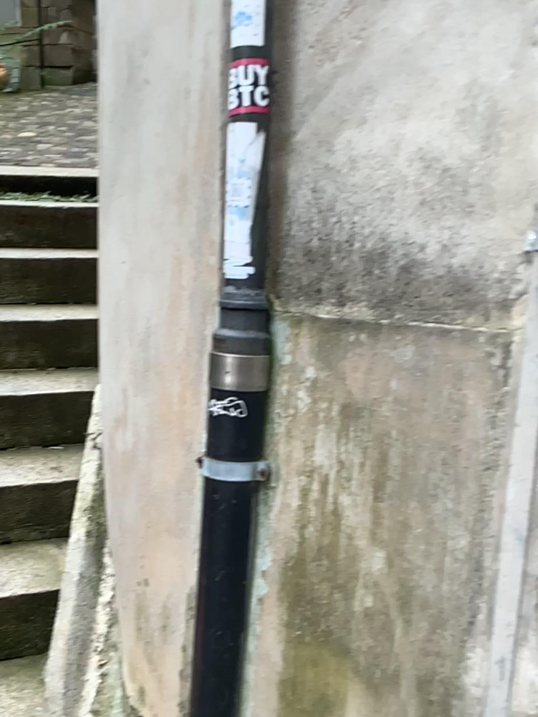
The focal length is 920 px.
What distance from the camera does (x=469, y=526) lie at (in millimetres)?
1484

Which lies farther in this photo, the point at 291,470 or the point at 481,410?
the point at 291,470

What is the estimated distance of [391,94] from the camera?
160 cm

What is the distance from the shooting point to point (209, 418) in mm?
1700

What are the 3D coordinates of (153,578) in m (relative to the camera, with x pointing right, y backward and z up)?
(-0.24, -1.88, -0.45)

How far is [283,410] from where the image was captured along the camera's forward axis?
66.8 inches

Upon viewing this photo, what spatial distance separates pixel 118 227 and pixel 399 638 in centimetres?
103

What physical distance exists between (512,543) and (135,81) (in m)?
1.18

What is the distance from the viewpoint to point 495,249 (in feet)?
4.86

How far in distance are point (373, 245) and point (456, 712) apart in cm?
80

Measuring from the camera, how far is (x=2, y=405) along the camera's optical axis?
291 cm

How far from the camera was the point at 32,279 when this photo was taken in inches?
133

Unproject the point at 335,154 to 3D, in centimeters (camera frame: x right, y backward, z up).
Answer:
(12, -166, 37)

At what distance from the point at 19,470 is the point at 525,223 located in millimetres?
1728

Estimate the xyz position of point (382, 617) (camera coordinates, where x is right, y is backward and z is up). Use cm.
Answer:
(20, -158, -45)

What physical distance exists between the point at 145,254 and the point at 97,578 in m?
0.85

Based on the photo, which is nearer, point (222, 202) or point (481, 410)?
point (481, 410)

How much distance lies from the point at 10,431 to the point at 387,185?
1689mm

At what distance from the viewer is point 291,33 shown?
1.72 meters

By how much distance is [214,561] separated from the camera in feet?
5.66
